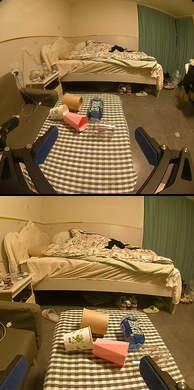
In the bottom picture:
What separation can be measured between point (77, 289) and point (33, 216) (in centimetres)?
163.4

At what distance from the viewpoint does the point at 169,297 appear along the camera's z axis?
1.710 metres

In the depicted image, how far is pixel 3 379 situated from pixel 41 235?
2.576 m

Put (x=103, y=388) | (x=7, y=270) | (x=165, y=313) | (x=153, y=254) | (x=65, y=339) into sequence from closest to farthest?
(x=103, y=388) → (x=65, y=339) → (x=7, y=270) → (x=165, y=313) → (x=153, y=254)

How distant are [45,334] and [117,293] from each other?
105.2 centimetres

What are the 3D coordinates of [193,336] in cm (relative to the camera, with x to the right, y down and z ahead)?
(117.0, 43.6, 126.5)

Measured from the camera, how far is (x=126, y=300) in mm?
1664

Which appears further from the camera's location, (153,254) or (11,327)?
(153,254)

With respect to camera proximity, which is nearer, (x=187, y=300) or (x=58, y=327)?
(x=58, y=327)

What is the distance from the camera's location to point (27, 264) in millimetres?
1370

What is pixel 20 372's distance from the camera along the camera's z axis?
3.20 inches

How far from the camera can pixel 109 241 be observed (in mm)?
1909

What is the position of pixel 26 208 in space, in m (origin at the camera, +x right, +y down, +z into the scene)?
(-1.023, -1.388, 1.646)

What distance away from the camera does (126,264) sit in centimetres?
142.6

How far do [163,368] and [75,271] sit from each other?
1.264m

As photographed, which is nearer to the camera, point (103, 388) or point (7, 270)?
point (103, 388)

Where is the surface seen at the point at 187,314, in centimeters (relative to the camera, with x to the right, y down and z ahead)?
(137.8, 25.7, 171.7)

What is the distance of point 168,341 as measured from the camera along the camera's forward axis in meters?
1.170

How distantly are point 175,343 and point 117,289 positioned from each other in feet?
2.803

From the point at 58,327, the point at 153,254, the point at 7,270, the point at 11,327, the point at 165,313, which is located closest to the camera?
the point at 58,327

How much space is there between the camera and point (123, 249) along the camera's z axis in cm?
196.7

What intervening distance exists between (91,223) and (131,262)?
1652 mm

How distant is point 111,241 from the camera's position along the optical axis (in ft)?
6.398
